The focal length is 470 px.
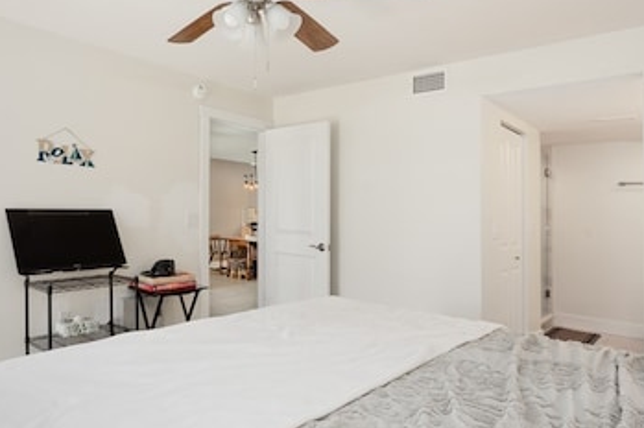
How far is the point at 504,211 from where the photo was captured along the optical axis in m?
4.45

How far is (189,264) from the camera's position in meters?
3.97

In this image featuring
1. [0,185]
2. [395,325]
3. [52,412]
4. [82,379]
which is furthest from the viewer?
[0,185]

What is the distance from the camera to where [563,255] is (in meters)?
5.98

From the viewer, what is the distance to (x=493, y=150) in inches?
163

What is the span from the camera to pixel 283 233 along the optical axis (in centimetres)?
463

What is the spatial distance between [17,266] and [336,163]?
9.51 feet

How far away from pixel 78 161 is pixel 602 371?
3.16 metres

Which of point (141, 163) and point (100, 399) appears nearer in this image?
point (100, 399)

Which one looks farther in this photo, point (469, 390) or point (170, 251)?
point (170, 251)

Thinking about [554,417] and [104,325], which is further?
[104,325]

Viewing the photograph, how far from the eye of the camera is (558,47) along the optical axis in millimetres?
3680

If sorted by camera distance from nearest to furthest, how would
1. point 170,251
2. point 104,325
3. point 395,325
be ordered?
point 395,325 → point 104,325 → point 170,251

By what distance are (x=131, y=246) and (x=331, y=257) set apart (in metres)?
1.87

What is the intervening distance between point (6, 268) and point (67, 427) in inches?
87.7

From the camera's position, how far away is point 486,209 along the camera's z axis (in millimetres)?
3969

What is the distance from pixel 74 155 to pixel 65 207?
38 cm

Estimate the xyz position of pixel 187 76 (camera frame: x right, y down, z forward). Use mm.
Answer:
(-1194, -1185, 3969)

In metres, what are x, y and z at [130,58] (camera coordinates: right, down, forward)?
(-1.51, -1.21, 3.50)

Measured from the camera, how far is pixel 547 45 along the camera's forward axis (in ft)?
12.1

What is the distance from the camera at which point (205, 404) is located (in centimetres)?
125

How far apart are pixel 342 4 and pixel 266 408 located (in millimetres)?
2345

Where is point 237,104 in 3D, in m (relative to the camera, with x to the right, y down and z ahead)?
(-0.86, -1.05, 4.49)
